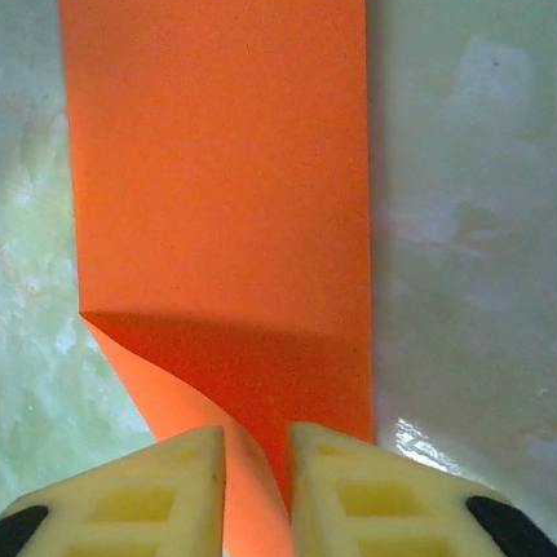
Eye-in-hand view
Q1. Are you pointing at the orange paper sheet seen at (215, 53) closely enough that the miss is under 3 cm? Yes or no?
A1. no

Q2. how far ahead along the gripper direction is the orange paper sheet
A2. It's 6.2 cm.

